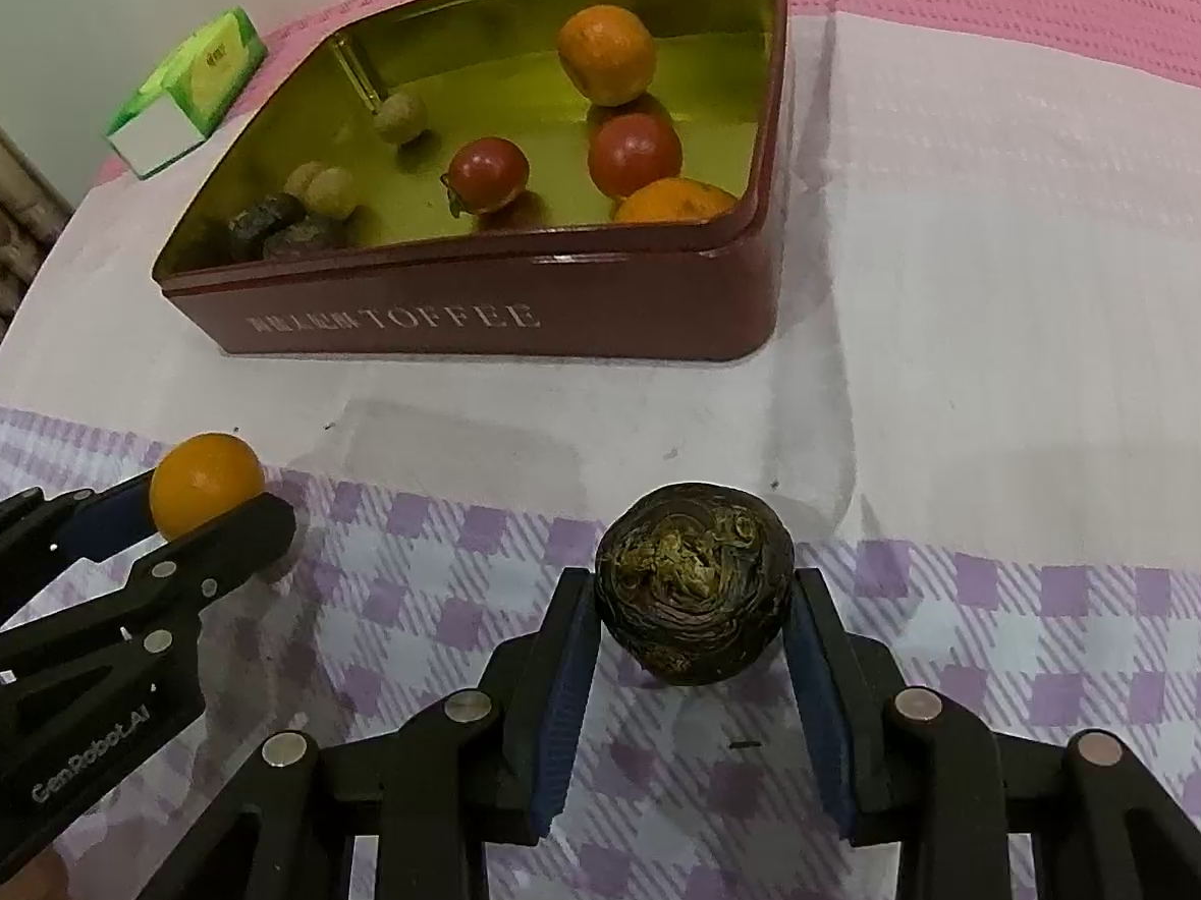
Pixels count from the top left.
Quick one: is the dark wrinkled round fruit under 0.7 inches wide? True or false?
False

I need to know which of the dark wrinkled round fruit and the tin is farther from the camera.
tin

